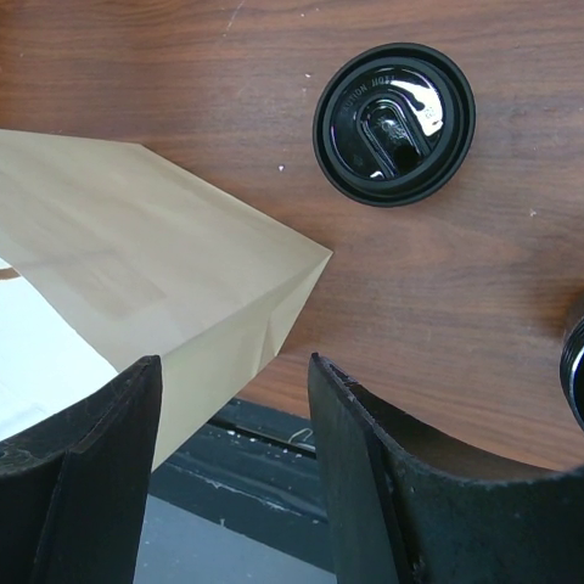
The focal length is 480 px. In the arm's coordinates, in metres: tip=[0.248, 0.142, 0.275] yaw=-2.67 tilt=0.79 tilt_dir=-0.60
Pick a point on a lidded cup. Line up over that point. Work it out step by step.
Lidded cup: at (394, 122)
Going straight down, the gripper lands at: (380, 263)
Error right in the image ≈ 0.021 m
Error up in the image ≈ 0.090 m
Image right, in the arm's axes = (cos(yaw), sin(yaw)) = (cos(-2.67), sin(-2.67)) = (-0.891, -0.454)
Image up, in the arm's axes = (-sin(yaw), cos(yaw)) = (0.454, -0.891)
Move = error right * image right + error up * image up = 0.021 * (-0.891, -0.454) + 0.090 * (0.454, -0.891) = (0.022, -0.090) m
Target = tip + move = (0.248, 0.142) + (0.022, -0.090) = (0.270, 0.052) m
Distance to move = sqrt(0.022^2 + (-0.090)^2) = 0.093 m
Lined up before the move (within 0.02 m)? 0.093 >= 0.02, so no
